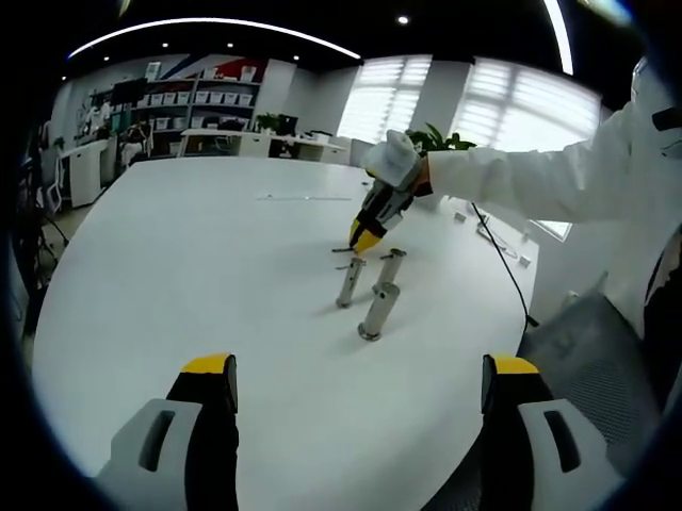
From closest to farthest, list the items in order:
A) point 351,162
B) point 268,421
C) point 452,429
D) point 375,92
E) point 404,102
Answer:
point 268,421
point 452,429
point 351,162
point 404,102
point 375,92

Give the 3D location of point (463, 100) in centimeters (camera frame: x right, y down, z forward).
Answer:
(131.4, -194.7, 201.1)

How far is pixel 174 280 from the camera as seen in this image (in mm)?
204

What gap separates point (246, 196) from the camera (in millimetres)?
477

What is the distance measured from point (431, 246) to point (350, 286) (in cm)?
34.1

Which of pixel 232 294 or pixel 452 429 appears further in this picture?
pixel 232 294

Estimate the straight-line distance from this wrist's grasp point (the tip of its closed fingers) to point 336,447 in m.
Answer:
0.085

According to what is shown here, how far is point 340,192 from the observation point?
70.8cm

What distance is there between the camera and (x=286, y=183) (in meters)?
0.640

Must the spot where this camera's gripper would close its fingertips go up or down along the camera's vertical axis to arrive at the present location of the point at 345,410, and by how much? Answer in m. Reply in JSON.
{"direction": "down", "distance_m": 0.066}

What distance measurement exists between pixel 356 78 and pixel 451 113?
2307 mm

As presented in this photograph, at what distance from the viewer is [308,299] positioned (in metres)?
0.259

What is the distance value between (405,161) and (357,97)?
4193 millimetres

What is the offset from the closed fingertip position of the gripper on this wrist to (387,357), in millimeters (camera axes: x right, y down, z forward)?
(30, 42, 101)

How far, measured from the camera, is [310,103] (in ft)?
14.420

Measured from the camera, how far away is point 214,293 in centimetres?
21.7

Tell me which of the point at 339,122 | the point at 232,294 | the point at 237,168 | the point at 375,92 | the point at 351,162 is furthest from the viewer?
the point at 339,122

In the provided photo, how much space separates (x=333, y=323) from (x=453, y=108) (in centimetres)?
296.2

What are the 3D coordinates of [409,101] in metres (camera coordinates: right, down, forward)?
(0.794, -2.310, 2.632)

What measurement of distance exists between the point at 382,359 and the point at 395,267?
117mm

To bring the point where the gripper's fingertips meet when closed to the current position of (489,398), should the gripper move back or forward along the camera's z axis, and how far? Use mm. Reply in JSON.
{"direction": "back", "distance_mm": 48}

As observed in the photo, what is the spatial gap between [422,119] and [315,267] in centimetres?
300.6

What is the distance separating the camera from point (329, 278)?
306mm

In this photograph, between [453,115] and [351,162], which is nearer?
[351,162]

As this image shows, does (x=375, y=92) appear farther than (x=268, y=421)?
Yes

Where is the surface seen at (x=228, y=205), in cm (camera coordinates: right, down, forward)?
(-26.3, -11.2, 40.6)

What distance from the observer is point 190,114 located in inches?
115.40
